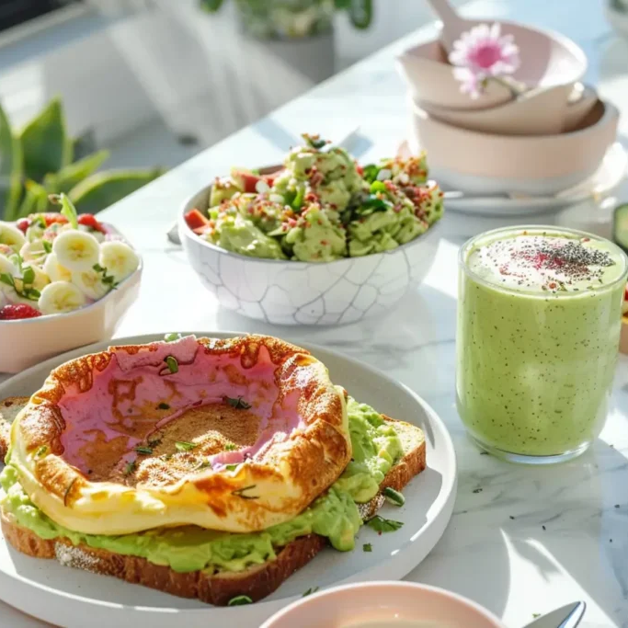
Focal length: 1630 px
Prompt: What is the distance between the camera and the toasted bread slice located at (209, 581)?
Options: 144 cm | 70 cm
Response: 70 cm

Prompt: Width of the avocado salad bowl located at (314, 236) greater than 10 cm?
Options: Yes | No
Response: Yes

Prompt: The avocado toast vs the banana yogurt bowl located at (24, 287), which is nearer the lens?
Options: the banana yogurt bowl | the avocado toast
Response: the avocado toast

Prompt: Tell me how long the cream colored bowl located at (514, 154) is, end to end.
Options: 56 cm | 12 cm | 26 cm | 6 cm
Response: 12 cm

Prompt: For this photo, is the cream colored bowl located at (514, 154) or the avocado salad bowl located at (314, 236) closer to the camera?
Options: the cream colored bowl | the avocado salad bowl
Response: the avocado salad bowl

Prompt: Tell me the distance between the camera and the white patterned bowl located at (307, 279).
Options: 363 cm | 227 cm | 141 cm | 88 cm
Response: 88 cm

